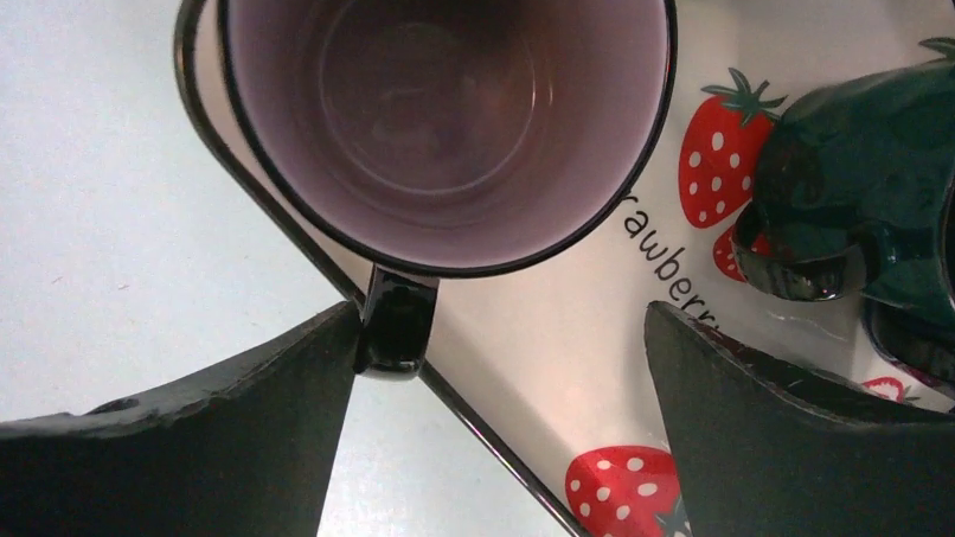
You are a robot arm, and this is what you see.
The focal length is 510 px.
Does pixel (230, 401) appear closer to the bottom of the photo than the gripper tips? Yep
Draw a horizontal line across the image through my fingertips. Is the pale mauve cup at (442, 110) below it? Nope
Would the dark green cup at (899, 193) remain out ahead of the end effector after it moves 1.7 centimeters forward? Yep
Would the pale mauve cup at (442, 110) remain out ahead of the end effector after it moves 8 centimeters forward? Nope
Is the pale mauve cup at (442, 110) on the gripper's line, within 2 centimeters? Nope
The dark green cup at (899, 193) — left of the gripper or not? Nope
